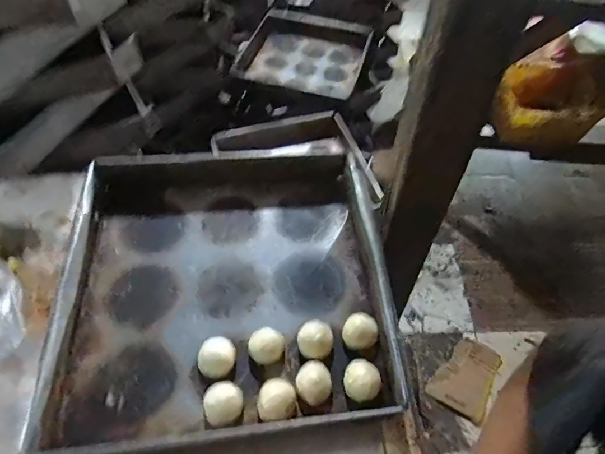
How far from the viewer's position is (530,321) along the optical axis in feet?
5.011

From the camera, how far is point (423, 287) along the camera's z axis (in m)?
1.623

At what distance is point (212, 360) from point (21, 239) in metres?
0.370

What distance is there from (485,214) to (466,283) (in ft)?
1.454

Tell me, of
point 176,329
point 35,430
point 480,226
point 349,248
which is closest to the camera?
point 35,430

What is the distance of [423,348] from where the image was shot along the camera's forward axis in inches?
57.71

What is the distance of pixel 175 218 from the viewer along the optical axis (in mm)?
644

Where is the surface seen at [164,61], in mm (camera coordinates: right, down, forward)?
(-424, -512, 1310)

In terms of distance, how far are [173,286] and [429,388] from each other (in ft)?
3.778

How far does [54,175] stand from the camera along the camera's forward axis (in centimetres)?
72.4

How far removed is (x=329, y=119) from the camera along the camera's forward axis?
1348mm

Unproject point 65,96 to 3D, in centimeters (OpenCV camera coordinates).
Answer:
(-41.2, -22.6, 74.4)

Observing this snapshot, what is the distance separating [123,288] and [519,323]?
4.915 feet

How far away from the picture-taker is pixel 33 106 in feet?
2.359

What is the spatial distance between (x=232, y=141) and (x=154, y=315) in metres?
0.842

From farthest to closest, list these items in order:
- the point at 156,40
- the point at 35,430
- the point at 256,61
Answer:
1. the point at 256,61
2. the point at 156,40
3. the point at 35,430

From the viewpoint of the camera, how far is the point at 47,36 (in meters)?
0.693

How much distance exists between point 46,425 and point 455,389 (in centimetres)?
131.4

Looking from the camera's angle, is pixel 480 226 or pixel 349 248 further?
pixel 480 226

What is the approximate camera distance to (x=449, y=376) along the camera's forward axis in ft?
4.642

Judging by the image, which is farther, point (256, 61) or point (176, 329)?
point (256, 61)

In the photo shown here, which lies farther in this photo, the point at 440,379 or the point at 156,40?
the point at 440,379

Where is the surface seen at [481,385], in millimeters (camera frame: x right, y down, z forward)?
(653, 579, 1387)
